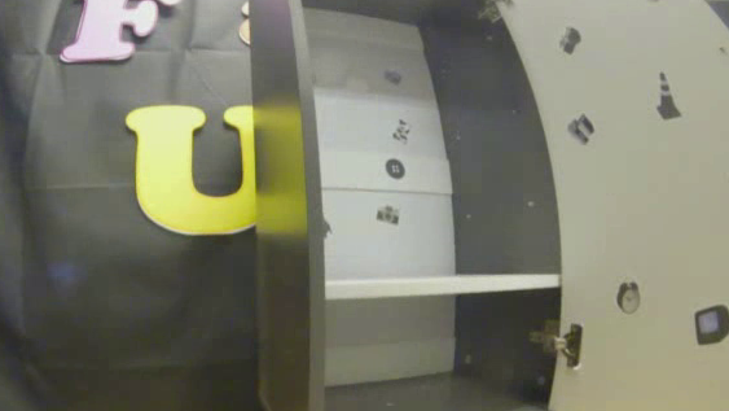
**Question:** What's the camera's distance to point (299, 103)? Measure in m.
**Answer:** Maybe 0.418 m.

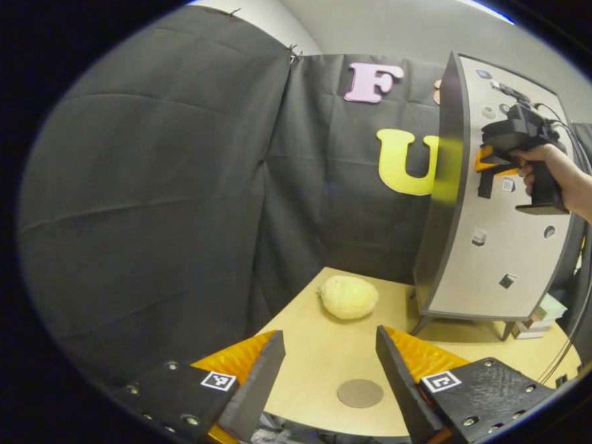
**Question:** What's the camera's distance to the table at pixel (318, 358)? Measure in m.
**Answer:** Maybe 0.421 m.

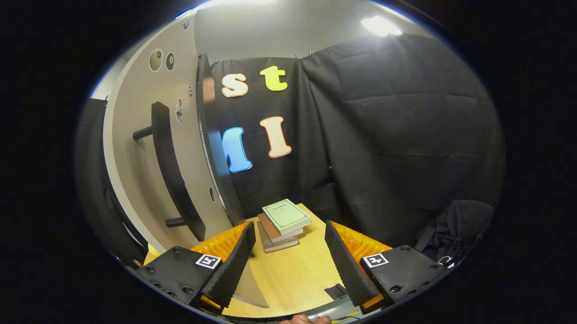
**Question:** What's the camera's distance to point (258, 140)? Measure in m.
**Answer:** Maybe 0.886 m.

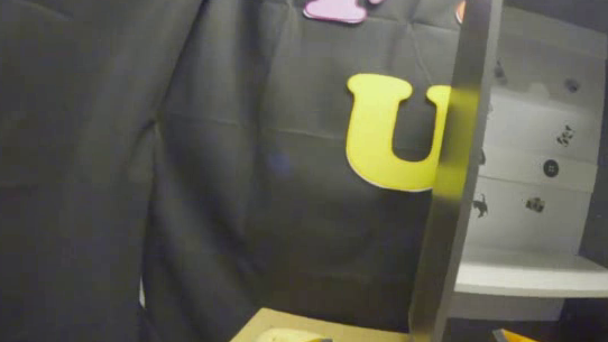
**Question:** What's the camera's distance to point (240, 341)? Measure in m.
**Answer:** Maybe 0.759 m.

